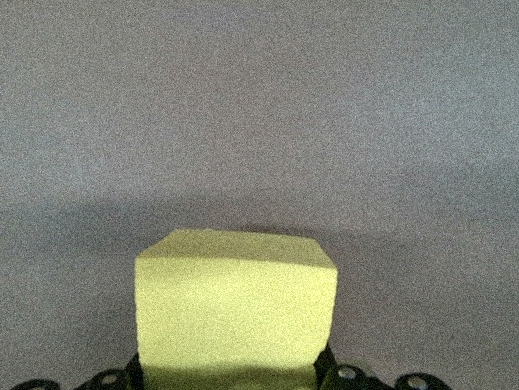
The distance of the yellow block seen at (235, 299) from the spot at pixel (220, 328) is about 10 mm.
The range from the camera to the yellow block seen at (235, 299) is 113 mm.
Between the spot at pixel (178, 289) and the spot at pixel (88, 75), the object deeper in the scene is the spot at pixel (88, 75).
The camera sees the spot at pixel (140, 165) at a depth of 205 mm.
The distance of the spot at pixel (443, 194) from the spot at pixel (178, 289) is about 146 mm.
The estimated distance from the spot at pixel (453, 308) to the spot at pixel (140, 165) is 183 mm.
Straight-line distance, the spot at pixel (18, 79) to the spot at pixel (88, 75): 41 mm.
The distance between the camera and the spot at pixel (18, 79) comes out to 210 mm.
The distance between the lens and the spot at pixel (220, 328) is 113 mm.
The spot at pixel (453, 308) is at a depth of 194 mm.
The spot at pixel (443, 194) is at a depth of 192 mm.
